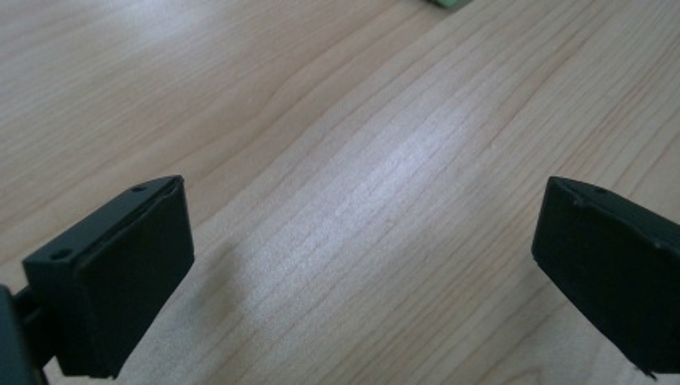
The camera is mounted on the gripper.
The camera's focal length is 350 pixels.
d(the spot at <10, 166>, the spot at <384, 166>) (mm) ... 133
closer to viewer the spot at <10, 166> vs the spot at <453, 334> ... spot at <453, 334>
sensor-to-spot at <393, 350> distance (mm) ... 98
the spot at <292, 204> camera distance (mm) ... 117
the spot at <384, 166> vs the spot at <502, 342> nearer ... spot at <502, 342>
